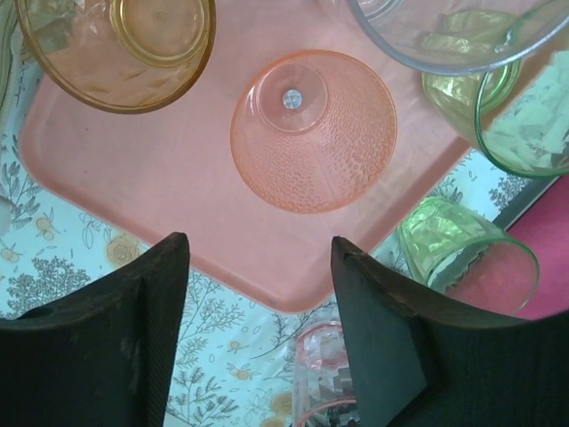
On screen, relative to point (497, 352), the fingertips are higher.
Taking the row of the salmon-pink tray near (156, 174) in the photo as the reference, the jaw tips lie below it.
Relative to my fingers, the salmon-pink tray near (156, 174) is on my left.
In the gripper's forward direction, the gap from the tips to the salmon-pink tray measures 11.3 cm.
